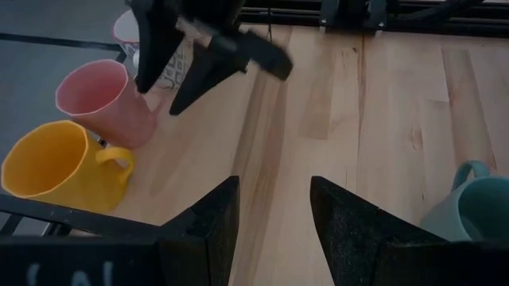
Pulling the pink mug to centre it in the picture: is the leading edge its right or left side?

right

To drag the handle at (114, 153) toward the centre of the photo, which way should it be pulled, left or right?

right

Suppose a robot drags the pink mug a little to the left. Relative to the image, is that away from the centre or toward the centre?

away from the centre

